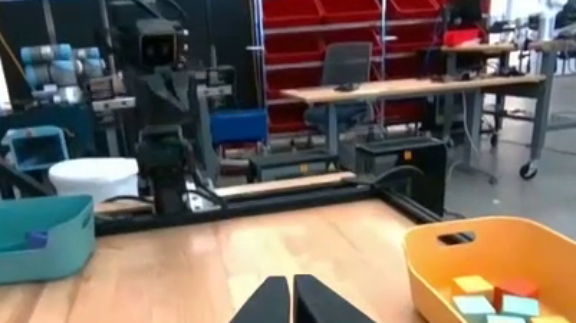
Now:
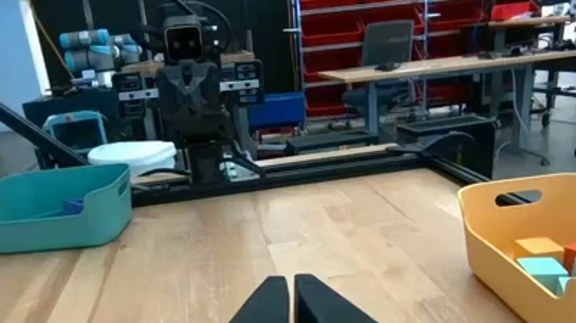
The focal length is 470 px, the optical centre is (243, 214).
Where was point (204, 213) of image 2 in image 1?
[167, 244]
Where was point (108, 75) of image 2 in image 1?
[70, 90]
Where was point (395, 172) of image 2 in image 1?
[349, 203]
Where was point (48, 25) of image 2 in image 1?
[8, 37]
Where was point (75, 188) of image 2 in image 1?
[38, 220]
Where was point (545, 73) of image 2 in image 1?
[492, 96]
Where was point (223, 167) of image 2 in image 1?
[185, 198]
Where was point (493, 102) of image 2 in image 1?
[446, 121]
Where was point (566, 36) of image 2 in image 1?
[511, 63]
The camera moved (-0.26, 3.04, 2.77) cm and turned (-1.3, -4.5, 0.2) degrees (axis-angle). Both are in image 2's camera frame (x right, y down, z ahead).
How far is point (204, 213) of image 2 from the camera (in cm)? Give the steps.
In image 1: (167, 244)
Lens distortion: small
Without the rotation = (167, 244) rotated by (1.3, 4.5, -0.2) degrees = (205, 233)
Parallax in y = 233 - 213 = 20 px
Pixels from centre = 233 - 214 = 19 px
Depth = (focal length * move down - pixels from centre * move ahead) / parallax = (470 * 3.04 - 19 * 2.77) / 20 = (1428.8 - 52.63) / 20 = 1376.17 / 20 = 68.8 cm
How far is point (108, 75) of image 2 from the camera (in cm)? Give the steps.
In image 1: (70, 90)
Lens distortion: small
Without the rotation = (70, 90) rotated by (1.3, 4.5, -0.2) degrees = (109, 82)
Parallax in y = 82 - 75 = 7 px, too small to triangulate
Depth: about 257.7 cm
